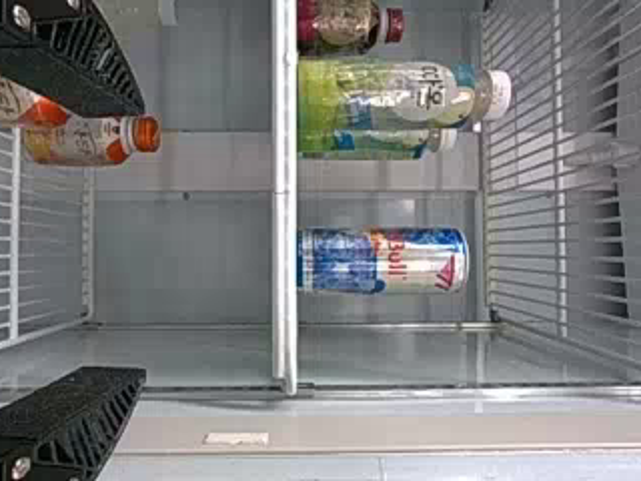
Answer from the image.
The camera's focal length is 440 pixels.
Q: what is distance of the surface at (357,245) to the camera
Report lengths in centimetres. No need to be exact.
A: 33 cm
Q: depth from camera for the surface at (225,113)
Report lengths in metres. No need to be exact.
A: 0.63 m
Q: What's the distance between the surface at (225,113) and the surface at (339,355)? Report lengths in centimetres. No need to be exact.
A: 39 cm
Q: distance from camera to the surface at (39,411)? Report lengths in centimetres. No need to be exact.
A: 12 cm
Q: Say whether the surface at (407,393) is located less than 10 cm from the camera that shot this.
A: no
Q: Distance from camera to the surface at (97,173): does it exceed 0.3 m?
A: yes
